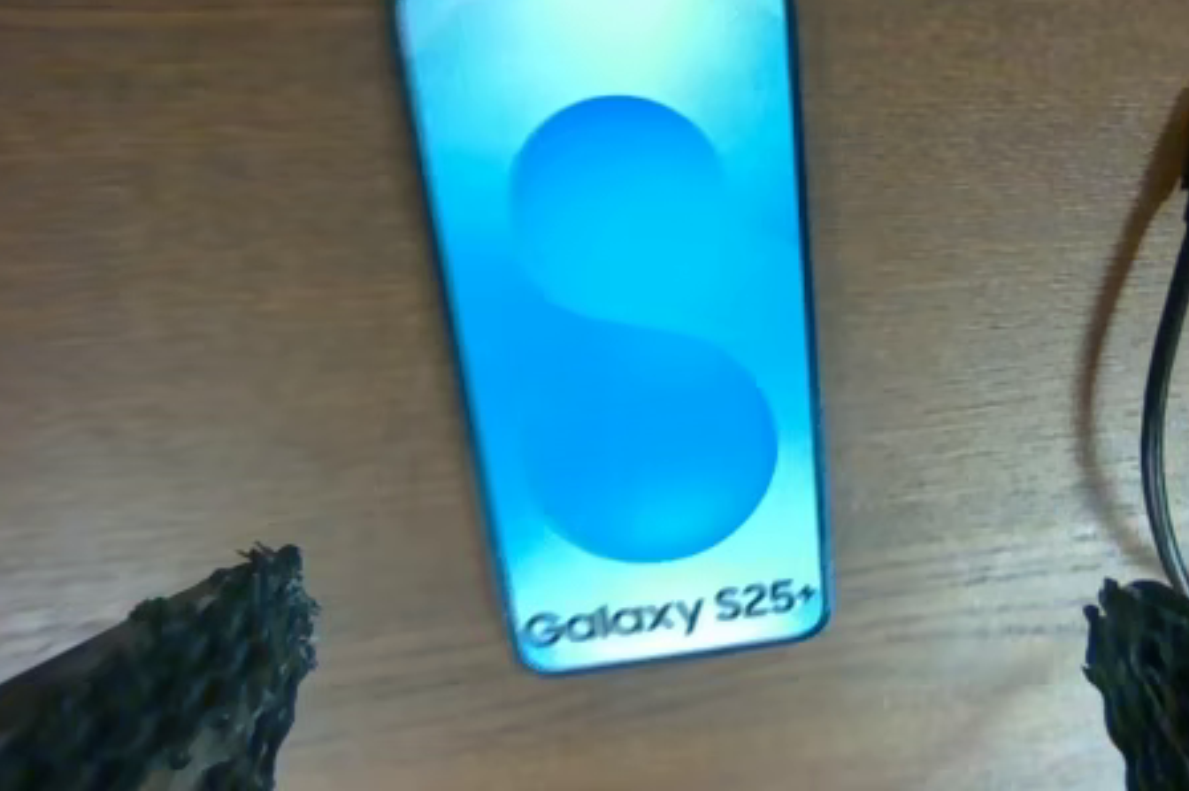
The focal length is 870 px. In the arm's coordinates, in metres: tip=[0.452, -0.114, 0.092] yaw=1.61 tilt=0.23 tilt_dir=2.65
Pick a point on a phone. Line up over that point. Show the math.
Phone: at (646, 314)
Going straight down, the gripper lands at: (660, 364)
Offset right in the image ≈ -0.003 m
Offset up in the image ≈ 0.011 m
Image right, in the arm's axes = (cos(yaw), sin(yaw)) = (cos(1.61), sin(1.61)) = (-0.039, 0.999)
Image up, in the arm's axes = (-sin(yaw), cos(yaw)) = (-0.999, -0.039)
Move = offset right × image right + offset up × image up = -0.003 × (-0.039, 0.999) + 0.011 × (-0.999, -0.039) = (-0.011, -0.003) m
New position = tip + move = (0.452, -0.114) + (-0.011, -0.003) = (0.441, -0.117) m
Distance to move = √((-0.011)² + (-0.003)²) = 0.011 m
Lined up to begin with (within 0.02 m)? 0.011 < 0.02, so yes
